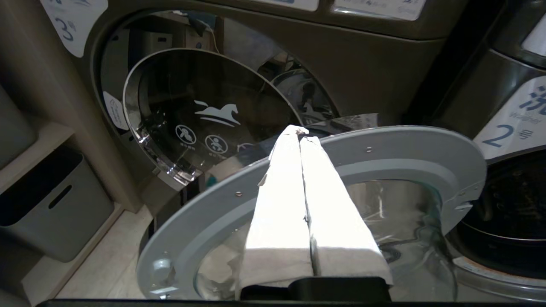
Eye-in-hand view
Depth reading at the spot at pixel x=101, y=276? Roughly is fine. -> 0.97 metres
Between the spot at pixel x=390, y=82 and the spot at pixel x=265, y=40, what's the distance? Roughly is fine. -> 0.19 metres
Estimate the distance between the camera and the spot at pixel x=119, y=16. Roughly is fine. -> 0.44 metres
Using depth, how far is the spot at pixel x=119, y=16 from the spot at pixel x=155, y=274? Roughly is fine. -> 0.39 metres
